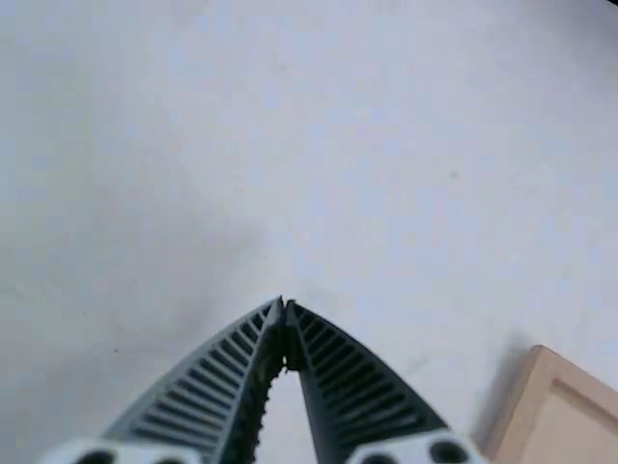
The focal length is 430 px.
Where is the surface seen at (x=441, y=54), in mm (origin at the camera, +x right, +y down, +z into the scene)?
(69, -94, 228)

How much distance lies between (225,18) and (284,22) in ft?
0.099

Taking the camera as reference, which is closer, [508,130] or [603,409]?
[603,409]

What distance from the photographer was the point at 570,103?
0.228m

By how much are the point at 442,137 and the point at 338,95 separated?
0.183ft

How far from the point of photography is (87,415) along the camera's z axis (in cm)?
16.0

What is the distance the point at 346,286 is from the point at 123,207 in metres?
0.101

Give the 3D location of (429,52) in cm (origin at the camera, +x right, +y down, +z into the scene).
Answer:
(6.3, -9.5, 22.8)

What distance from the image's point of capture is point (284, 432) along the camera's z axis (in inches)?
6.49

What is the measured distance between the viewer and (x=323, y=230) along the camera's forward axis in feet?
0.639

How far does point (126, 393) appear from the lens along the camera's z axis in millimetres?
163

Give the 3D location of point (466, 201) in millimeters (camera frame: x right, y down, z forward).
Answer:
(76, -16, 209)

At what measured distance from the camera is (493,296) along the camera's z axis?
196mm

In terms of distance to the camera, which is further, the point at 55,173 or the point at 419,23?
the point at 419,23

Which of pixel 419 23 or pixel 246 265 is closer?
pixel 246 265

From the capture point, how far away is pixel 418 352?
183 millimetres

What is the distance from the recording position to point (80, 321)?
170 millimetres

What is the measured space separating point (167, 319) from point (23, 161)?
9.7cm

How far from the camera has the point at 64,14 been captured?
0.215 metres

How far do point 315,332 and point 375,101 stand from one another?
0.143 metres
